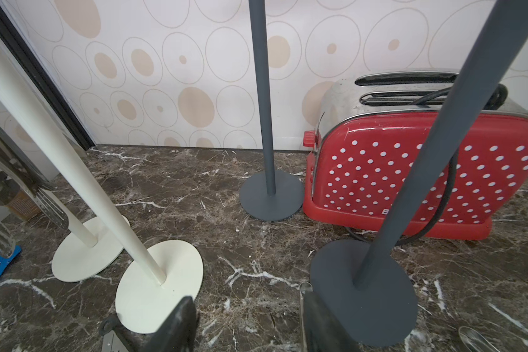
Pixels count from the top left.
(1) In the wrist camera image, what side-to-side and up-down translation aligns the tool tip with the red polka-dot toaster? Roughly is fine.
Solution: Right 15 cm, up 2 cm
(2) How far ahead of the fingertips is the red polka-dot toaster, measured along the gripper's pointing direction? Roughly is fine.
Solution: 20 cm
